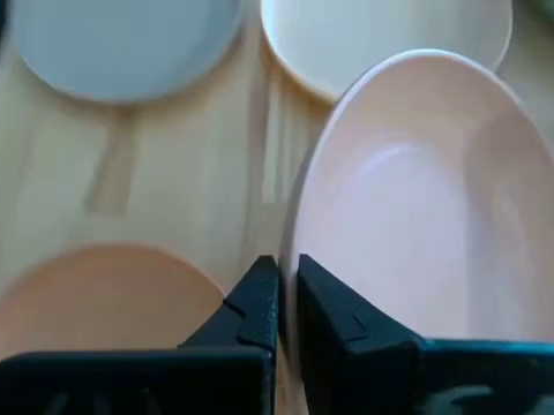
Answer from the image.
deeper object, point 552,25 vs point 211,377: point 552,25
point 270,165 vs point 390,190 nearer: point 390,190
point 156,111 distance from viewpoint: 11.1 inches
